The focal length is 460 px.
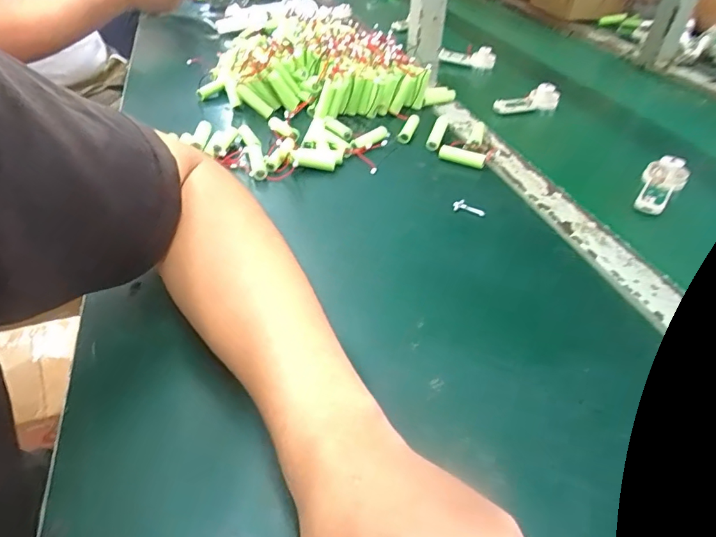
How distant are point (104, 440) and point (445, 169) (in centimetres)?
40.6

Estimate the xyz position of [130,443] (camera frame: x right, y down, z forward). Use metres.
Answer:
(-0.131, 0.100, 0.263)

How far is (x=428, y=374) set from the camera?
11.82 inches

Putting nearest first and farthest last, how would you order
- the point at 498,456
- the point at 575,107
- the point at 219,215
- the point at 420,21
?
the point at 498,456, the point at 219,215, the point at 420,21, the point at 575,107

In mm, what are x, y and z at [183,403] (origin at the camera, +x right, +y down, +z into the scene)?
(-106, 82, 279)

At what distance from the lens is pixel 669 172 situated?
0.482 metres

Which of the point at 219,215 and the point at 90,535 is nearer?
the point at 90,535

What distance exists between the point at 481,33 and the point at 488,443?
106.0 cm

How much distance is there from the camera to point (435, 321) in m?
0.338

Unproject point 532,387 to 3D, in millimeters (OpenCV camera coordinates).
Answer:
(113, 77, 298)

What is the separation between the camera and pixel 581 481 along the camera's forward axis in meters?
0.252

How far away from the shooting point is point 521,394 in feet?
0.963

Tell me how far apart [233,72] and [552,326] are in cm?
48.3

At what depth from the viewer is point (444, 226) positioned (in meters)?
0.422

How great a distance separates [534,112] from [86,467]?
66.5 cm

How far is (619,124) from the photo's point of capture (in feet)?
2.422

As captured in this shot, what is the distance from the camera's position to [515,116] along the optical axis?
25.83 inches

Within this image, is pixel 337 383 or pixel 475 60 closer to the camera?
pixel 337 383

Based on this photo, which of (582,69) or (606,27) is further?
(606,27)

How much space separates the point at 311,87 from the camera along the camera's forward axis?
58.7 cm

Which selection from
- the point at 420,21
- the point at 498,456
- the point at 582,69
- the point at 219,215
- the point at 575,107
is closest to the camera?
the point at 498,456

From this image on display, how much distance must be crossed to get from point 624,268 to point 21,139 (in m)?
0.421

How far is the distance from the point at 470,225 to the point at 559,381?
6.70 inches
